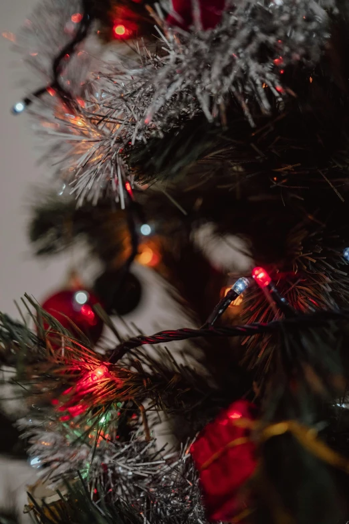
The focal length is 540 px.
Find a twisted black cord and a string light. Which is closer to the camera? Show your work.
Twisted black cord: at (227, 330), depth ≈ 26.2 cm
String light: at (272, 290), depth ≈ 31.4 cm
Compare the depths: 26.2 < 31.4
Closer: twisted black cord
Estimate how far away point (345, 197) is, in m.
0.34
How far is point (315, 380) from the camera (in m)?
0.23
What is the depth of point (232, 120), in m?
0.30
